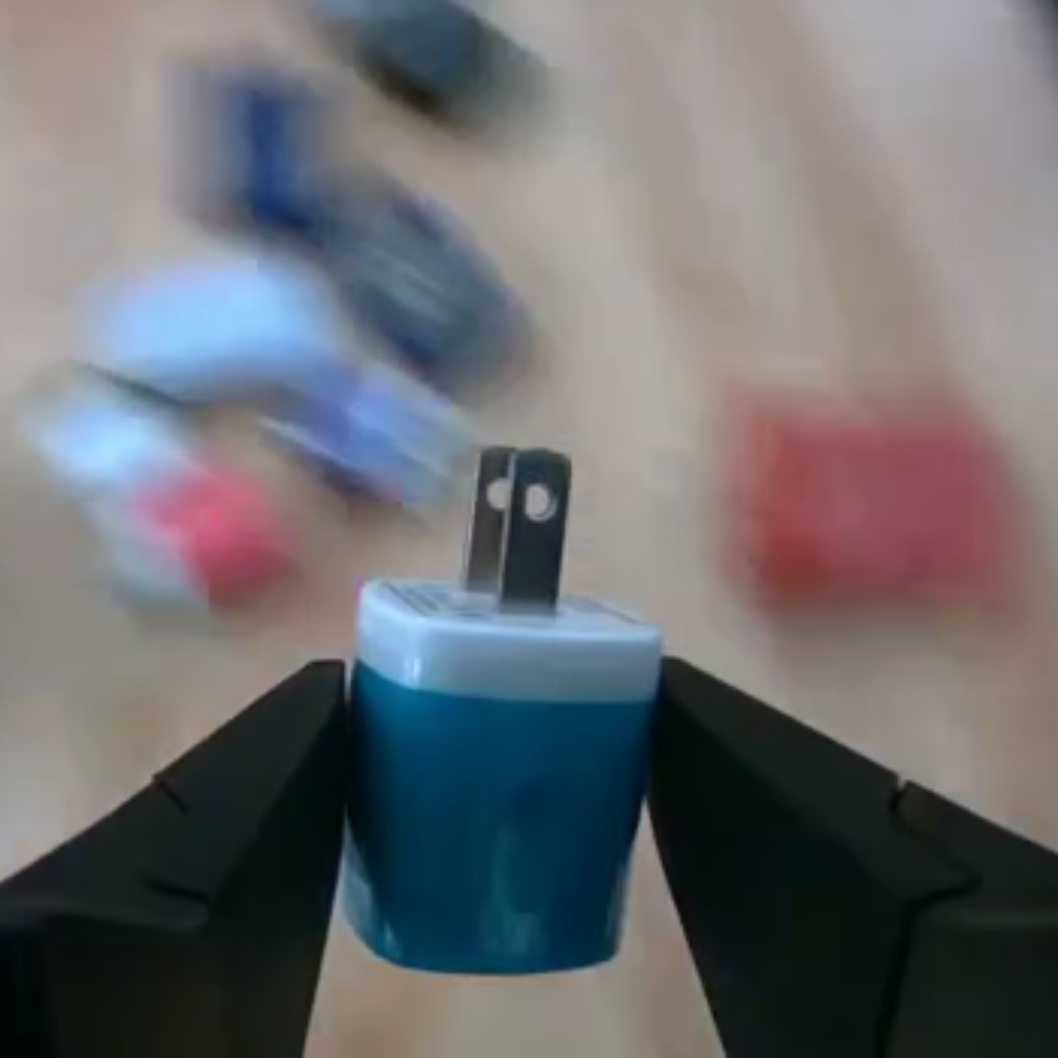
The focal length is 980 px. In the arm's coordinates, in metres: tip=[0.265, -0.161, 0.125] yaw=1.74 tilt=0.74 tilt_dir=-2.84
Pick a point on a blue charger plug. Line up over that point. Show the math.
Blue charger plug: pixel (500, 787)
Spot straight below the gripper: (500, 693)
Error right in the picture ≈ 0.000 m
Error up in the picture ≈ -0.012 m
Picture right, in the arm's axes = (cos(yaw), sin(yaw)) = (cos(1.74), sin(1.74)) = (-0.168, 0.986)
Picture up, in the arm's axes = (-sin(yaw), cos(yaw)) = (-0.986, -0.168)
Move = error right × picture right + error up × picture up = 0.000 × (-0.168, 0.986) + (-0.012) × (-0.986, -0.168) = (0.012, 0.002) m
New position = tip + move = (0.265, -0.161) + (0.012, 0.002) = (0.277, -0.159) m
Distance to move = √(0.012² + 0.002²) = 0.012 m
Lined up to begin with (within 0.02 m)? 0.012 < 0.02, so yes
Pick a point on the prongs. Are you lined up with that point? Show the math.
Prongs: pixel (521, 530)
Spot straight below the gripper: (500, 693)
Error right in the picture ≈ 0.003 m
Error up in the picture ≈ 0.014 m
Picture right, in the arm's axes = (cos(yaw), sin(yaw)) = (cos(1.74), sin(1.74)) = (-0.168, 0.986)
Picture up, in the arm's axes = (-sin(yaw), cos(yaw)) = (-0.986, -0.168)
Move = error right × picture right + error up × picture up = 0.003 × (-0.168, 0.986) + 0.014 × (-0.986, -0.168) = (-0.014, 0.001) m
New position = tip + move = (0.265, -0.161) + (-0.014, 0.001) = (0.251, -0.160) m
Distance to move = √((-0.014)² + 0.001²) = 0.014 m
Lined up (within 0.02 m)? 0.014 < 0.02, so yes
